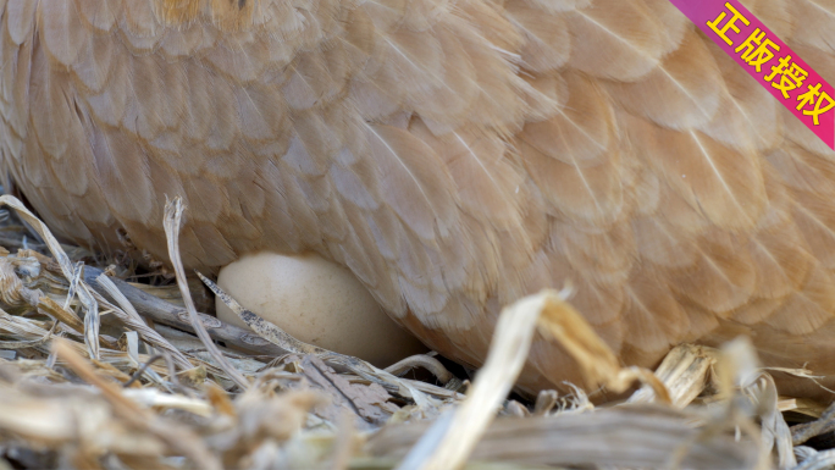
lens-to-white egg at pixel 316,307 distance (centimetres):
29.7
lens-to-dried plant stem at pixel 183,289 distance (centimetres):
26.4
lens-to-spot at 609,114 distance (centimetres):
26.9
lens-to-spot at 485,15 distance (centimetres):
27.4
